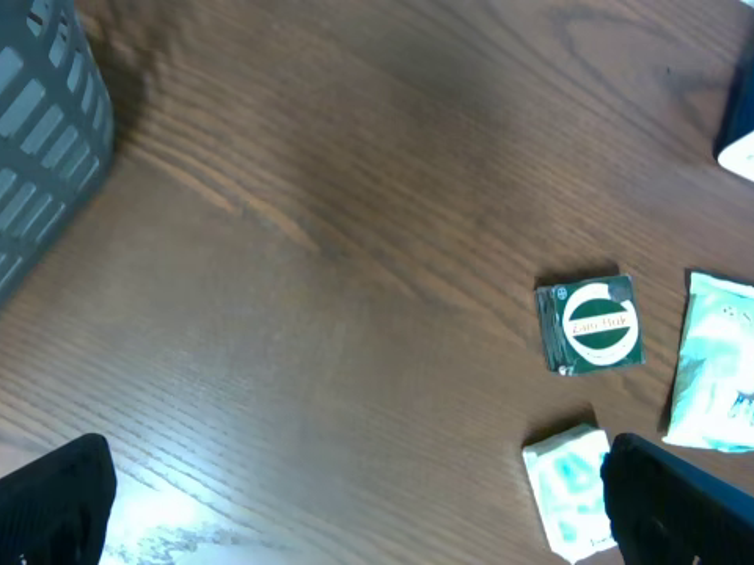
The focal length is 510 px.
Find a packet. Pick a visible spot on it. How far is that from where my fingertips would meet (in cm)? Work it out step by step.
Where the fingertips would meet: at (349, 464), depth ≈ 9.5 cm
Packet: at (729, 399), depth ≈ 35.1 cm
Ahead = object depth − fingertip depth = 35.1 − 9.5 = 25.6 cm
Right of the fingertips ≈ 26.2 cm
Down from the fingertips ≈ 4.6 cm
Distance = √(ahead² + right² + down²) = √(25.6² + 26.2² + 4.6²) = 36.9 cm
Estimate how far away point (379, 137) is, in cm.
36.6
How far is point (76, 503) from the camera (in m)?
0.09
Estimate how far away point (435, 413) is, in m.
0.35
